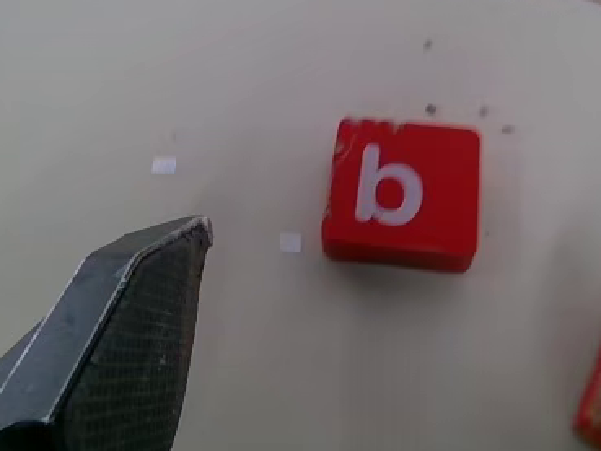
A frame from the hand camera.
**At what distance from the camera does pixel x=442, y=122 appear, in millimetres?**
142 mm

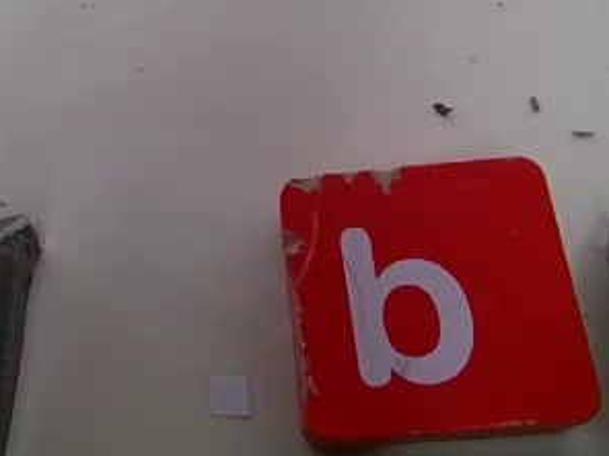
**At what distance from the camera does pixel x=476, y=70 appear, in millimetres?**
124 mm

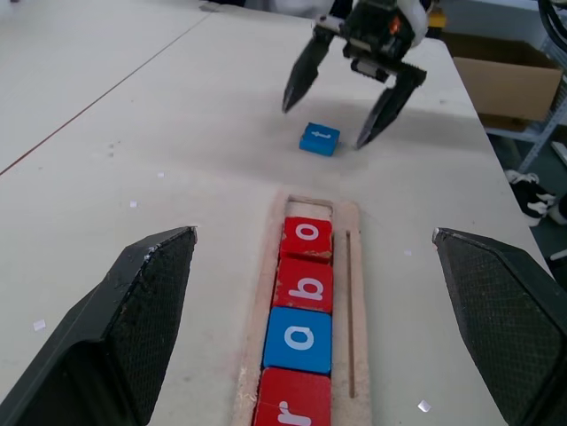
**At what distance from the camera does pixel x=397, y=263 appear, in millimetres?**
223 mm

